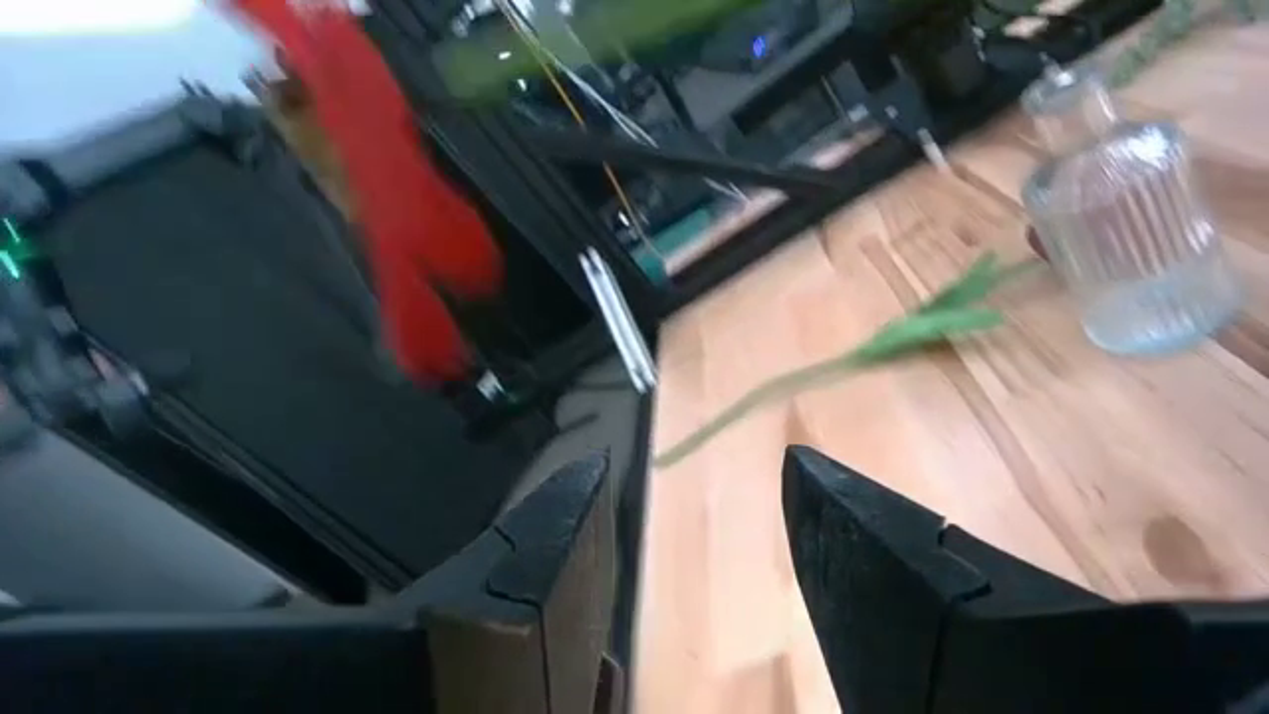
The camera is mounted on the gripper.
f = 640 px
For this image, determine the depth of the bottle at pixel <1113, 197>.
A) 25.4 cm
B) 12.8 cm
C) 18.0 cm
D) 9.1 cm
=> A
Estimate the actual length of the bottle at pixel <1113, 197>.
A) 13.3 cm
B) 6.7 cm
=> A
